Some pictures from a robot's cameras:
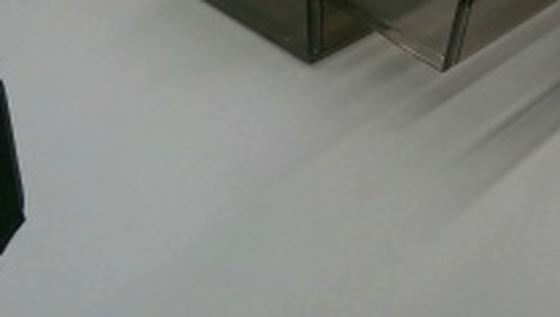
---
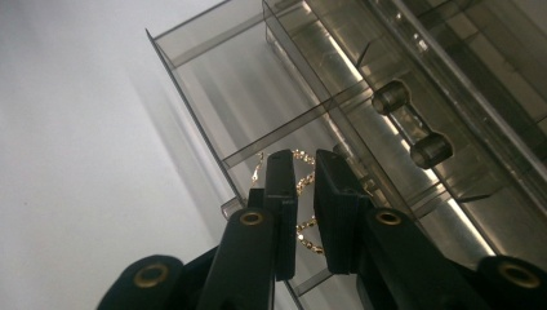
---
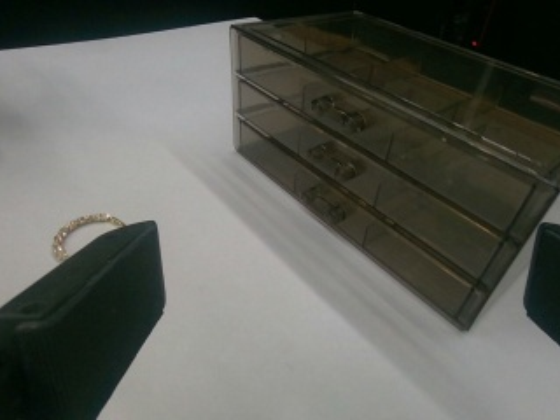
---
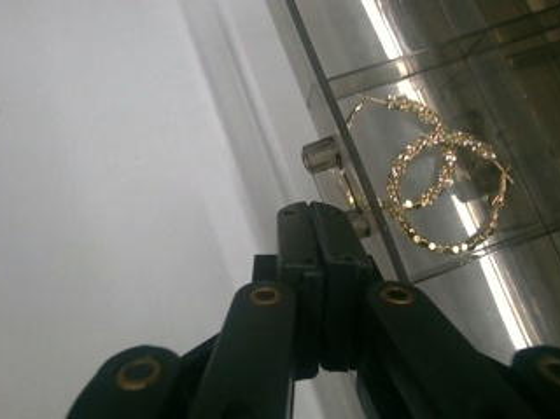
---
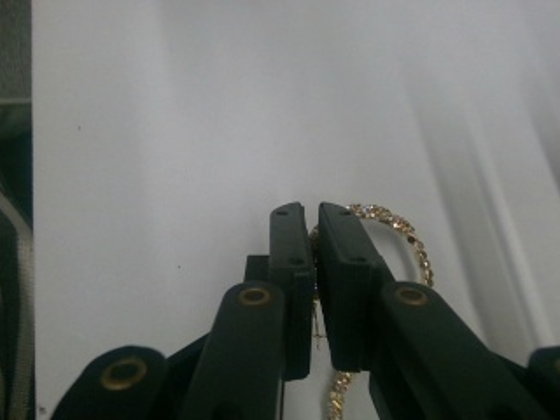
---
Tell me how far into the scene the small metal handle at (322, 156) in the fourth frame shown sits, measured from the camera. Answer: About 10.9 centimeters.
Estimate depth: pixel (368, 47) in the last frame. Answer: About 14.9 centimeters.
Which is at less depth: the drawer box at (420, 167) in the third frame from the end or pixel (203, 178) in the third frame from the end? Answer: The drawer box at (420, 167) in the third frame from the end.
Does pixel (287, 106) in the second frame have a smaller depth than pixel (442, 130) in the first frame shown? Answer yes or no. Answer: Yes.
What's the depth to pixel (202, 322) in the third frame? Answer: About 20.9 centimeters.
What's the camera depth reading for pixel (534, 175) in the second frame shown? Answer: About 8.1 centimeters.
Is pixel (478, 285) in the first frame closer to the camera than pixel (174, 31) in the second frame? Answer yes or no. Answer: Yes.
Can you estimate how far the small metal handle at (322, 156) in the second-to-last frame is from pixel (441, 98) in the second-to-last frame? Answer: About 10.3 centimeters.
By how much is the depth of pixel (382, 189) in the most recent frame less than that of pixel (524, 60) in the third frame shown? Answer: 141.8 centimeters.
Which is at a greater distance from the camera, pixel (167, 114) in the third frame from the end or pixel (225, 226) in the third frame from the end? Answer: Pixel (167, 114) in the third frame from the end.
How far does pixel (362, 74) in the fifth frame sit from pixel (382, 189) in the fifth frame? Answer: About 4.7 centimeters.
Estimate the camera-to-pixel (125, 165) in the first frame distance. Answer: About 23.9 centimeters.
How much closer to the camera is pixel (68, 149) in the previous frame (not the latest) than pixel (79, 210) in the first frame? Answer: 5.8 centimeters.
